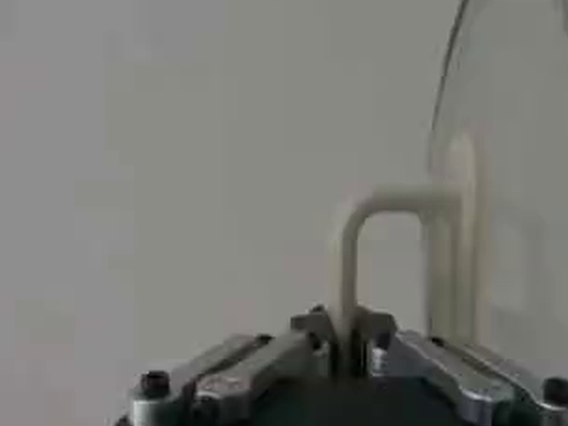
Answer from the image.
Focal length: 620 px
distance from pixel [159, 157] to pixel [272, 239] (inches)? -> 5.1 inches
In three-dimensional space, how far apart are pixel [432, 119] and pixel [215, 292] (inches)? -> 9.9 inches
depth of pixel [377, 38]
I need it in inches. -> 21.1 inches
